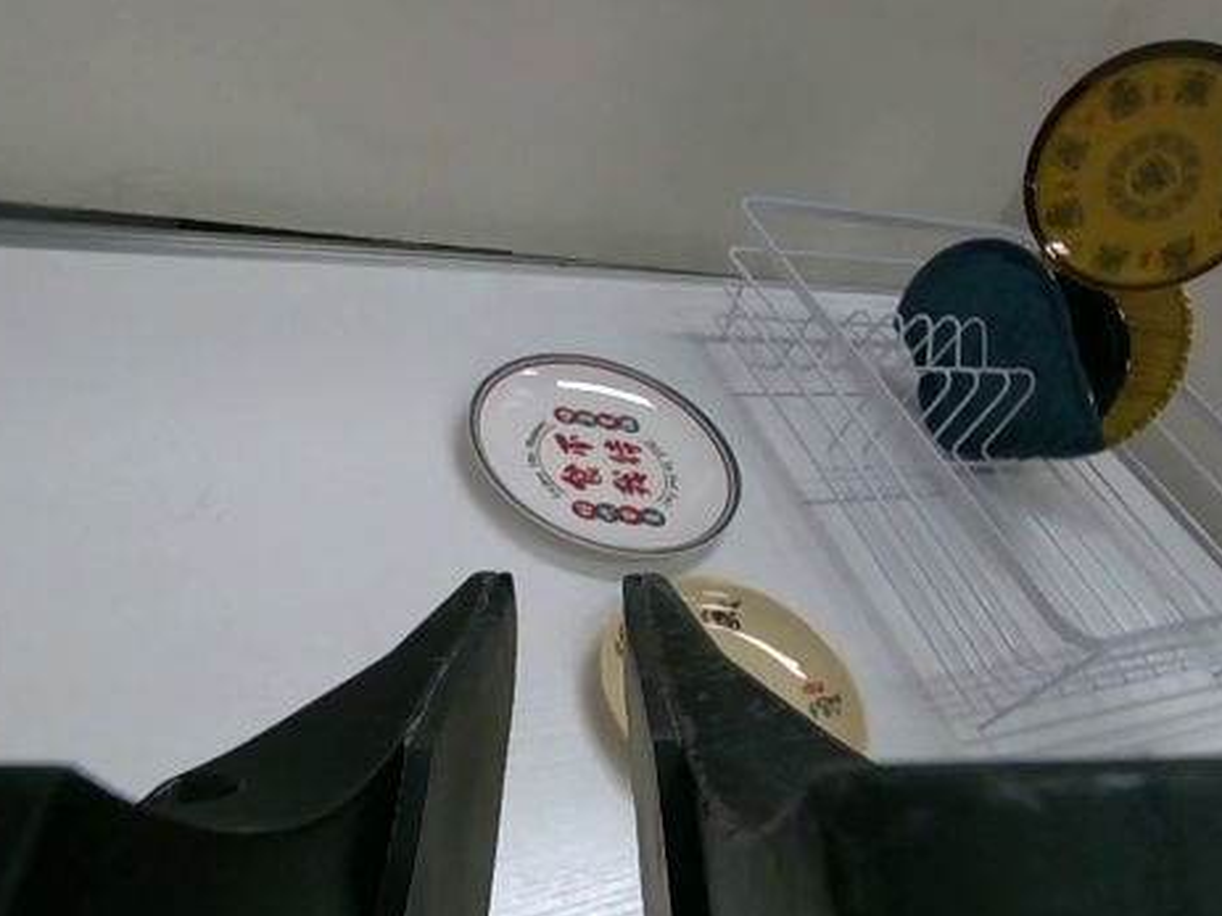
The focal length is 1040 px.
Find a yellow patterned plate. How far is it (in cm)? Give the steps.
Pixel: (1152, 159)
Opposite edges: (1107, 290), (1200, 42)
Size in pixels = √((1200 − 1107)² + (290 − 42)²) = 265 px
Real size ≈ 14.7 cm
Distance = focal length × real size / size in pixels = 1040 × 14.7 / 265 = 57.7 cm
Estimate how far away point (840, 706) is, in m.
0.560
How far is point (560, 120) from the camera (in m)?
0.763
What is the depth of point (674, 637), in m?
0.113
